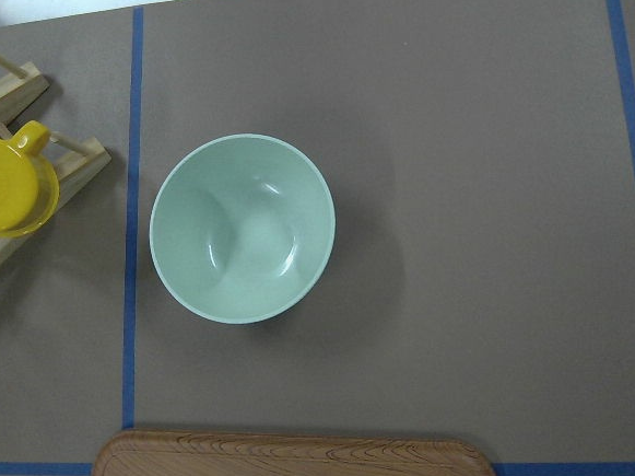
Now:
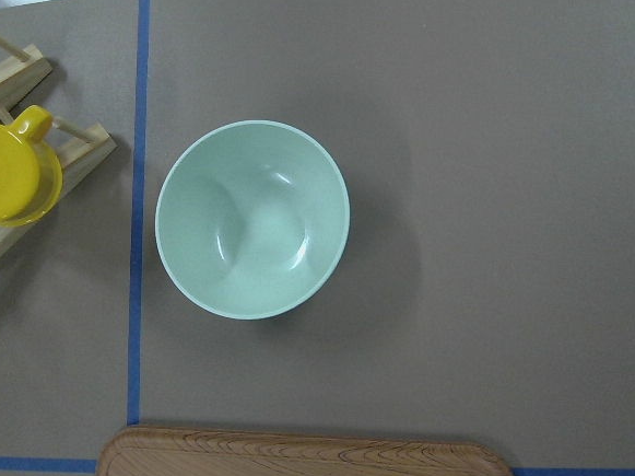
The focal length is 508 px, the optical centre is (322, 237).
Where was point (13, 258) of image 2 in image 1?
[11, 268]
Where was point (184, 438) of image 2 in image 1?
[177, 440]
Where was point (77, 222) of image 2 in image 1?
[73, 233]
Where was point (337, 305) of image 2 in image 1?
[324, 310]
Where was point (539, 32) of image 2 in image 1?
[513, 49]
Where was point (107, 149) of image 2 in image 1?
[102, 162]
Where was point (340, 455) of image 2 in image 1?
[328, 454]
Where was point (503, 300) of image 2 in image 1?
[482, 303]
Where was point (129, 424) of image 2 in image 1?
[124, 427]
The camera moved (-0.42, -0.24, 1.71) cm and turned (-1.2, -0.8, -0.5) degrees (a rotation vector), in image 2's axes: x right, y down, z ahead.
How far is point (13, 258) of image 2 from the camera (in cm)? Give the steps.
In image 1: (11, 268)
Lens distortion: small
With the camera's turn undone = (11, 268) rotated by (1.2, 0.8, 0.5) degrees = (21, 254)
Parallax in x = 21 − 13 = 8 px, too small to triangulate
Estimated depth ≈ 42.9 cm
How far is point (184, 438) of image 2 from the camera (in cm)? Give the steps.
In image 1: (177, 440)
Lens distortion: small
With the camera's turn undone = (177, 440) rotated by (1.2, 0.8, 0.5) degrees = (184, 426)
Parallax in y = 426 − 438 = -12 px
Pixels from centre = 426 − 237 = 189 px
Depth = (focal length × move down − pixels from centre × move ahead) ÷ parallax = (508 × (-0.24) − 189 × 1.71) ÷ (-12) = (-121.92 − 323.19) ÷ (-12) = -445.11 ÷ (-12) = 37.1 cm
